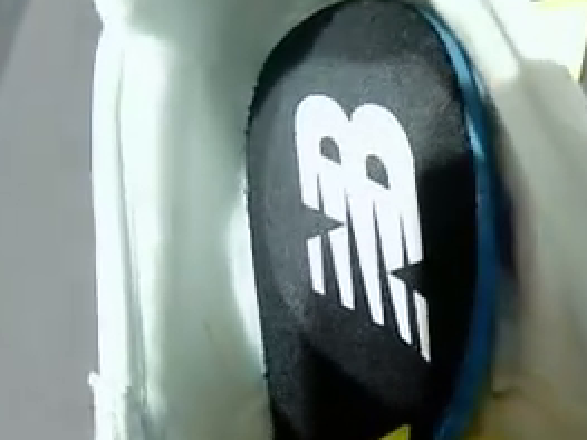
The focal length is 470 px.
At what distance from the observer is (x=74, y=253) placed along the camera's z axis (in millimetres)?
202

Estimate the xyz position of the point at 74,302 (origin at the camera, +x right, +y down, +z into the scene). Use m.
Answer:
(-0.102, 0.034, 0.198)

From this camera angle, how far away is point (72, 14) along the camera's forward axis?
24.5 cm

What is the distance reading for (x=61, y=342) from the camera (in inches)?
7.83

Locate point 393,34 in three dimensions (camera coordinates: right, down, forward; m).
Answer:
(0.022, -0.045, 0.106)

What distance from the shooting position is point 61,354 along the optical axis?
0.650 ft

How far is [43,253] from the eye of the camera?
8.39 inches

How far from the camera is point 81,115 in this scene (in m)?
0.217

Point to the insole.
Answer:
(362, 211)

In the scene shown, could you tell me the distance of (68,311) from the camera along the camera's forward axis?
0.199 meters

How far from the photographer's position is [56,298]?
20.4 centimetres
